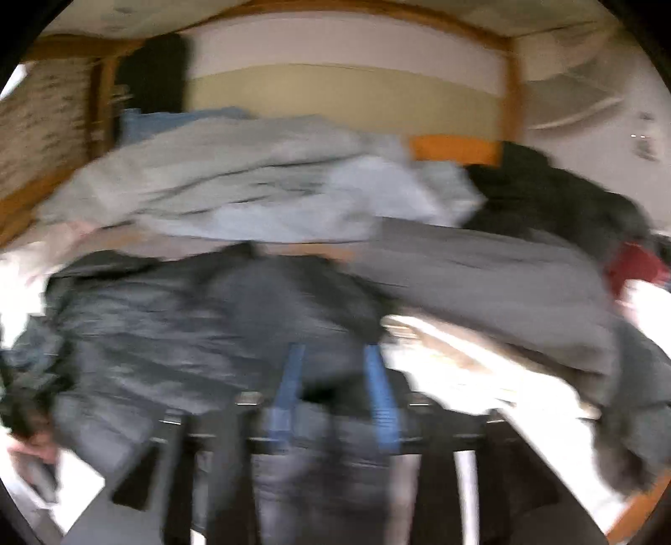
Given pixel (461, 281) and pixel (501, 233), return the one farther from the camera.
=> pixel (501, 233)
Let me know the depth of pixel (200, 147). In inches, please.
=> 25.1 in
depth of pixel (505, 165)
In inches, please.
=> 19.9 in
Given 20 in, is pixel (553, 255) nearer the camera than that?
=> yes
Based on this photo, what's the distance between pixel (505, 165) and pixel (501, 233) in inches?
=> 8.5 in
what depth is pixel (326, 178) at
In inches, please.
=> 26.1 in
